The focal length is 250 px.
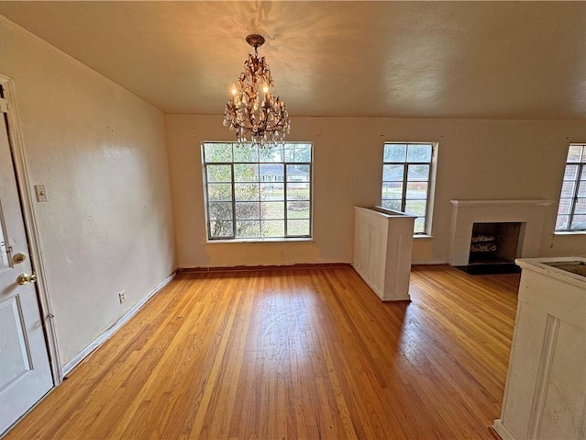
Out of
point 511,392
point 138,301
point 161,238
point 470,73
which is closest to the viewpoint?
point 511,392

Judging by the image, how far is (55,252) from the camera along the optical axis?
181 centimetres

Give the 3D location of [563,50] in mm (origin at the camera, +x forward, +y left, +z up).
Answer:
(1815, -1987, 1248)

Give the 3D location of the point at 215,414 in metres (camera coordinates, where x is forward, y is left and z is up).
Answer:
(1.57, 0.50, -1.23)

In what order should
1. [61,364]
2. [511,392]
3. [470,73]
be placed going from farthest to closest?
[470,73]
[61,364]
[511,392]

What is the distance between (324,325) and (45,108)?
2.90m

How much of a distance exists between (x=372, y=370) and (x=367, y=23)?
2.42 metres

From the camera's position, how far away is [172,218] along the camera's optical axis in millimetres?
3844

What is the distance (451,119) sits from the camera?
158 inches

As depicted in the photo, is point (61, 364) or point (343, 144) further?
point (343, 144)

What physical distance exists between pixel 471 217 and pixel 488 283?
115cm

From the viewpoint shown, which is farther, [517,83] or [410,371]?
[517,83]

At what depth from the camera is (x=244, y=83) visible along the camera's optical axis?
1700 mm

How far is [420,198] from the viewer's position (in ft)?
14.0

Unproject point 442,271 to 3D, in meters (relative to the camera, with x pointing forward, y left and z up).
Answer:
(4.07, -2.46, -0.84)

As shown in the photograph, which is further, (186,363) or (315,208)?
(315,208)

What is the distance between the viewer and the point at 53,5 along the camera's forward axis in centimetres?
135

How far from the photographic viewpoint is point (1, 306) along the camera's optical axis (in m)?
1.45

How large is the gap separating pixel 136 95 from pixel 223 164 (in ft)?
4.56

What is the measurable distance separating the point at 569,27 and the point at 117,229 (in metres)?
3.88

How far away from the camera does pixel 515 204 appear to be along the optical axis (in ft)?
13.8

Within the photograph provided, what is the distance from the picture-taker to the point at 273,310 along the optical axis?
9.24 feet

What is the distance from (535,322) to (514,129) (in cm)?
428
